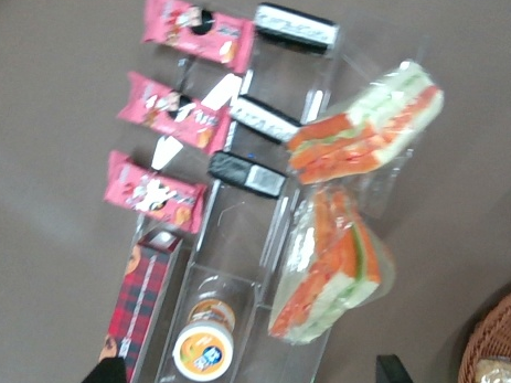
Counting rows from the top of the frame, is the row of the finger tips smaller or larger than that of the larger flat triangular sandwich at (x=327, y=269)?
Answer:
Larger.
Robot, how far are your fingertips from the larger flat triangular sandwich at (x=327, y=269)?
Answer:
16.6 cm.
